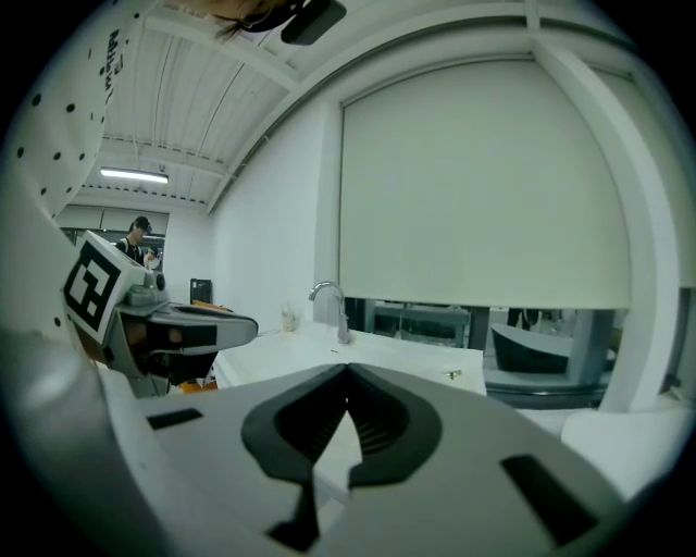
The surface at 201,252 appears at a camera distance of 9.6 feet.
The distance from the camera to the surface at 248,140 is 4.6 feet.
The depth offset of the surface at 373,221 relative to the surface at 344,326 is 0.9 feet.
The surface at 212,219 lies at a distance from the surface at 344,326 of about 13.8 feet.
The surface at 232,296 lies at roughly 5.6 feet from the camera.
